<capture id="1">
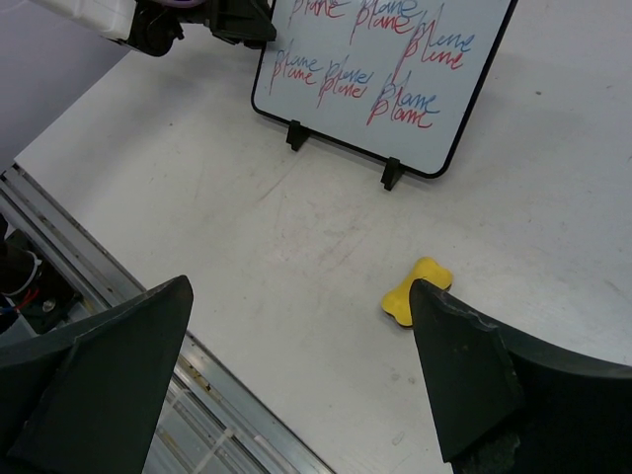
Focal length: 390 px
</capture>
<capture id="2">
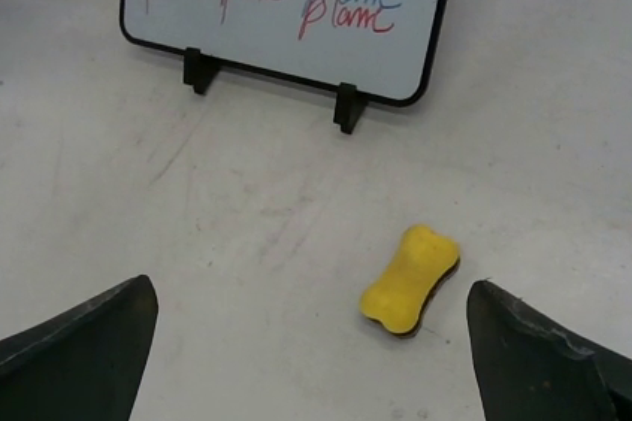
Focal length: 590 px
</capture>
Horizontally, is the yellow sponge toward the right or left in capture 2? Right.
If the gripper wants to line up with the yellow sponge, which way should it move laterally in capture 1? Right.
